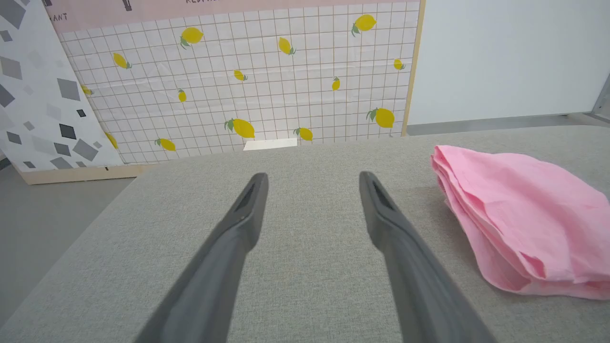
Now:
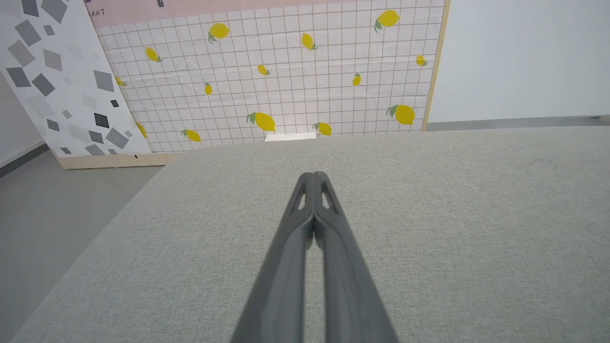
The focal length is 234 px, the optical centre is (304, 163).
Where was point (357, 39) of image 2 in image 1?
[335, 44]
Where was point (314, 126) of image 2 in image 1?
[295, 131]
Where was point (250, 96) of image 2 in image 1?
[227, 102]
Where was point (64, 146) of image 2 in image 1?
[27, 160]
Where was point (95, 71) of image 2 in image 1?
[59, 79]
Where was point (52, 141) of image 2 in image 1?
[14, 155]
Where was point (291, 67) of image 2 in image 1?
[269, 72]
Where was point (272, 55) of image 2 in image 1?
[248, 59]
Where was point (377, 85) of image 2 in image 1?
[357, 90]
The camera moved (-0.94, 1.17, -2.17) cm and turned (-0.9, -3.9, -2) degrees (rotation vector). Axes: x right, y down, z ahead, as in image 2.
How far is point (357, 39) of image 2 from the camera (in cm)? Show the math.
Match in image 1: (335, 44)
Lens distortion: small
Corrected for the turn = (335, 44) rotated by (0.9, 3.9, 2) degrees = (356, 39)
Shift in x = 356 - 357 = -1 px, too small to triangulate
Depth ≈ 82.8 cm
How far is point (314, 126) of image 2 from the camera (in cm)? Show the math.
Match in image 1: (295, 131)
Lens distortion: small
Corrected for the turn = (295, 131) rotated by (0.9, 3.9, 2) degrees = (312, 127)
Shift in x = 312 - 314 = -2 px, too small to triangulate
Depth ≈ 101.4 cm
